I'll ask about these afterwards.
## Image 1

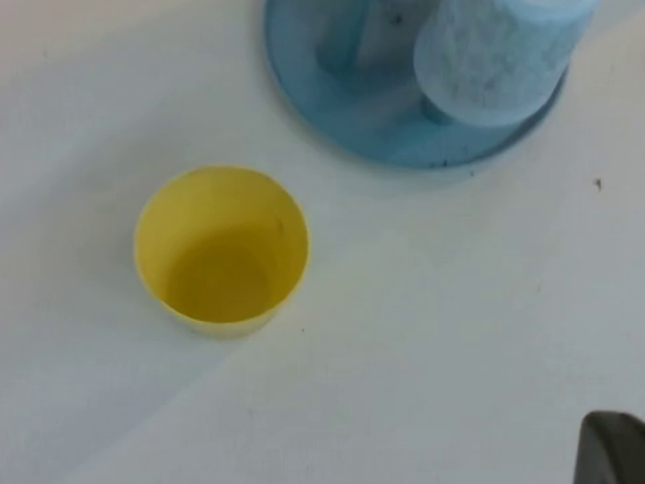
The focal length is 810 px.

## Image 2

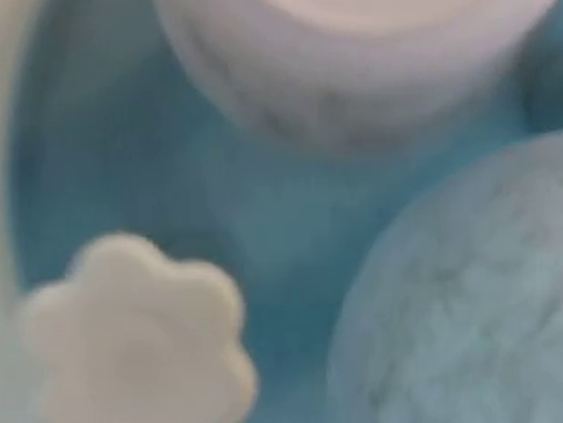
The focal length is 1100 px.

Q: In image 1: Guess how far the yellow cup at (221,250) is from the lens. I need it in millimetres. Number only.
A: 445
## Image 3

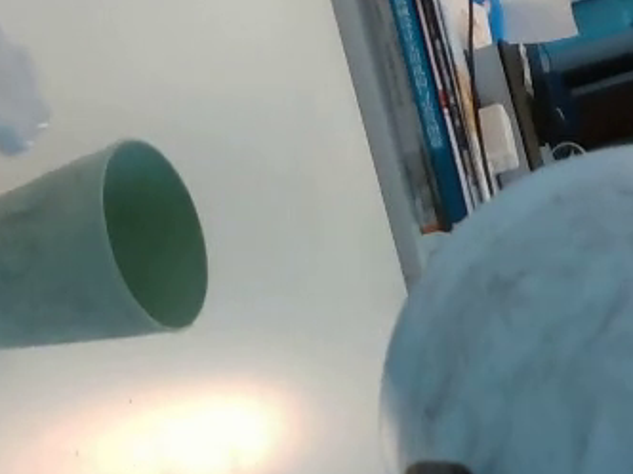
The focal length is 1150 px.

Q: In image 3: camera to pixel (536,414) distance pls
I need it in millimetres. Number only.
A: 108
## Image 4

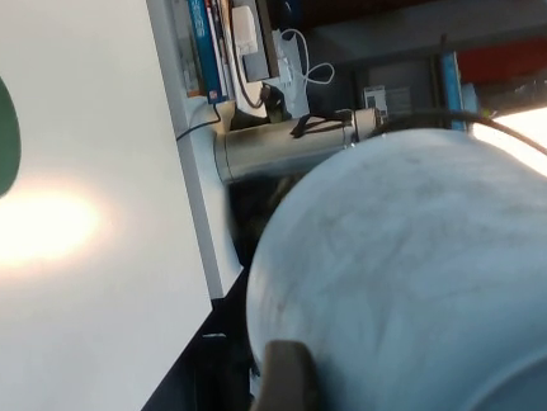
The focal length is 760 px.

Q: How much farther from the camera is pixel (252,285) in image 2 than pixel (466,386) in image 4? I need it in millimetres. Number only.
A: 203
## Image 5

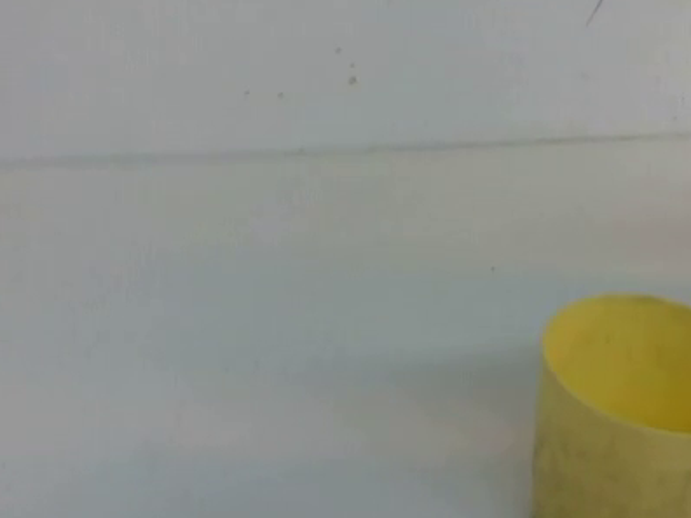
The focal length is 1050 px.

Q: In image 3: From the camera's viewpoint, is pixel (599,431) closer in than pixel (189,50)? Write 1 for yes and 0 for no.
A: 1
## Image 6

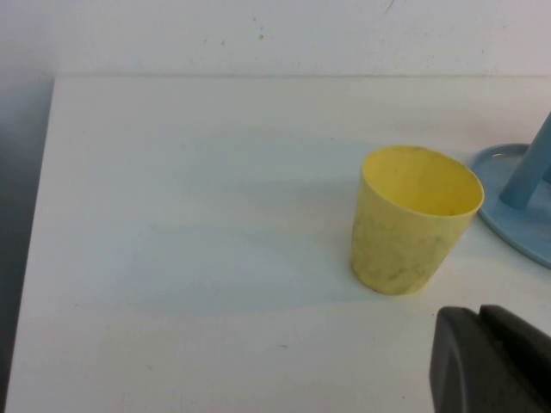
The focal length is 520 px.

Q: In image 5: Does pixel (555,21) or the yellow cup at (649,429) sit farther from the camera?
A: pixel (555,21)
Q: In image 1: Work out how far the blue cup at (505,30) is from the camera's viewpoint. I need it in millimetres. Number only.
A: 368
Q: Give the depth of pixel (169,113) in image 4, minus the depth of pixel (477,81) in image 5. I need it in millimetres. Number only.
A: 303
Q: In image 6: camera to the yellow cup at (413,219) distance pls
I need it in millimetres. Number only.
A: 315
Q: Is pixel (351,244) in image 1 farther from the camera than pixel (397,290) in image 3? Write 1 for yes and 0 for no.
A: 0
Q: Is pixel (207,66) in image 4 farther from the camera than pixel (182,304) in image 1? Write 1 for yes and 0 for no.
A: 1
